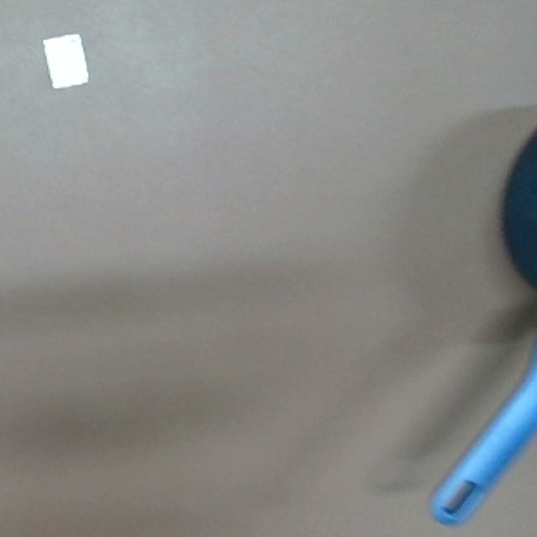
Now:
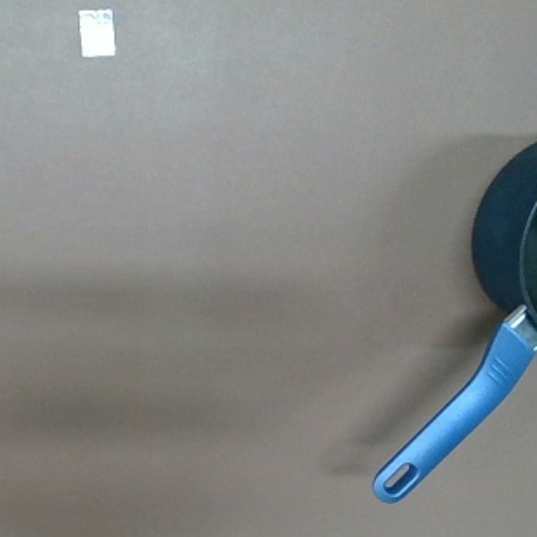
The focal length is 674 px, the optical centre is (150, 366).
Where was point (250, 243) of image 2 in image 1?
[260, 261]
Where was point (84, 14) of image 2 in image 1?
[49, 43]
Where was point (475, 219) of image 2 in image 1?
[503, 201]
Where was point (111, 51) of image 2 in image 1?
[84, 78]
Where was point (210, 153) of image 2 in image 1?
[205, 171]
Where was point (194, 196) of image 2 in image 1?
[194, 219]
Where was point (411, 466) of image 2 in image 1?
[469, 483]
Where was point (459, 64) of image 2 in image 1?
[464, 37]
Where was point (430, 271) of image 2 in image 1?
[460, 264]
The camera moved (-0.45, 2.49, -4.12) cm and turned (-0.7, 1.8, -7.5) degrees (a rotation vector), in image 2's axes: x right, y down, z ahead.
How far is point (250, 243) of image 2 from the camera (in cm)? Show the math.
Match in image 1: (260, 261)
Lens distortion: small
Without the rotation = (260, 261) rotated by (0.7, -1.8, 7.5) degrees = (252, 267)
Parallax in y = 267 - 243 = 24 px
Pixels from centre = 267 - 366 = -99 px
Depth = (focal length * move down - pixels from centre * move ahead) / parallax = (674 * 2.49 - (-99) * (-4.12)) / 24 = (1678.26 - 407.88) / 24 = 1270.38 / 24 = 52.9 cm
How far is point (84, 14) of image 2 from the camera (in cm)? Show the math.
Match in image 1: (49, 43)
Lens distortion: small
Without the rotation = (49, 43) rotated by (0.7, -1.8, 7.5) degrees = (71, 19)
Parallax in x = 71 - 84 = -13 px
Pixels from centre = 71 - 150 = -79 px
Depth = (focal length * move right - pixels from centre * move ahead) / parallax = (674 * (-0.45) - (-79) * (-4.12)) / (-13) = (-303.3 - 325.48) / (-13) = -628.78 / (-13) = 48.4 cm
